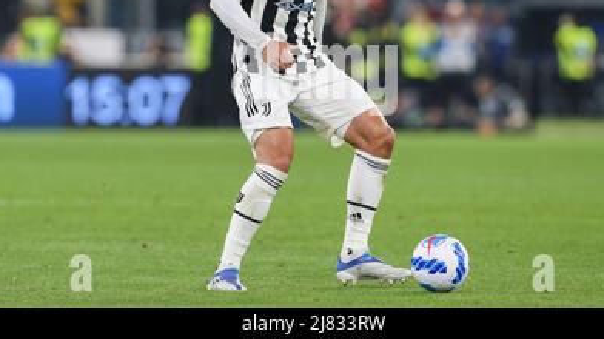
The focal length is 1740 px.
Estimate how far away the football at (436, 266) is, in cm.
913.3
